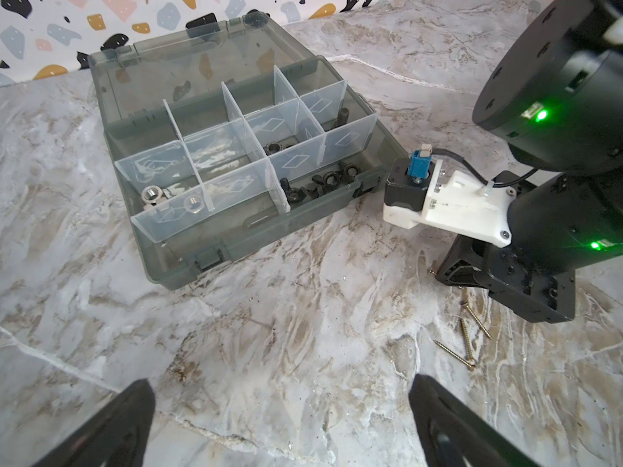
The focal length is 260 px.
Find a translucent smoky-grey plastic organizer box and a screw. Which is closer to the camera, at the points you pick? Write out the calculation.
Translucent smoky-grey plastic organizer box: pixel (219, 91), depth ~ 33.3 cm
Screw: pixel (466, 305), depth ~ 27.7 cm
Comparison: 27.7 < 33.3
Answer: screw
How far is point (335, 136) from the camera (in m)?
0.303
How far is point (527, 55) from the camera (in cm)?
12.6
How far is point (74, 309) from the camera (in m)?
0.267
